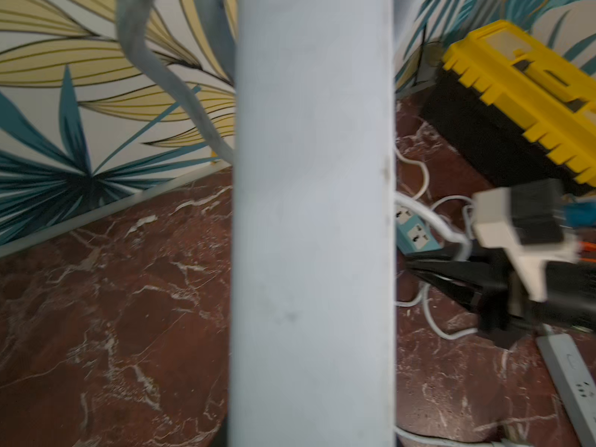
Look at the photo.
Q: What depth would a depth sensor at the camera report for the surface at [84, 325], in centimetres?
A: I'd estimate 37.3 centimeters.
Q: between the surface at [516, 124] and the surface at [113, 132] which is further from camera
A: Farther: the surface at [516, 124]
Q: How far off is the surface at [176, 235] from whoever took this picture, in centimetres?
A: Around 44.2 centimeters.
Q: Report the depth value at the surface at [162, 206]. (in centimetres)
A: About 46.2 centimeters.
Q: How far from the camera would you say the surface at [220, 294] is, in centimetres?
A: The camera is 40.9 centimeters from the surface at [220, 294].
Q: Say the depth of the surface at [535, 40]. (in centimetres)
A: About 49.6 centimeters.
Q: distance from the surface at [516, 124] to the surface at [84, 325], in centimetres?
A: The distance is about 79.4 centimeters.
